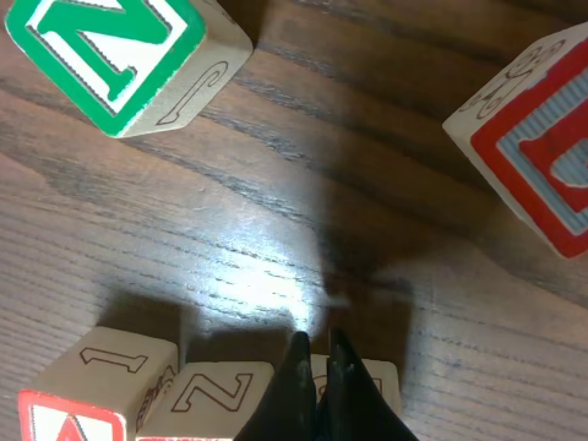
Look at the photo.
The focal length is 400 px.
In this picture, how far from the camera is the spot at column 453, row 167?
(A) 12 millimetres
(B) 97 millimetres
(C) 49 millimetres
(D) 25 millimetres
Answer: B
Find the depth of the spot at column 255, row 212.
(A) 199 millimetres
(B) 60 millimetres
(C) 109 millimetres
(D) 362 millimetres
Answer: C
Need depth of the spot at column 531, row 153 from the camera.
(A) 15 millimetres
(B) 31 millimetres
(C) 137 millimetres
(D) 65 millimetres
Answer: D
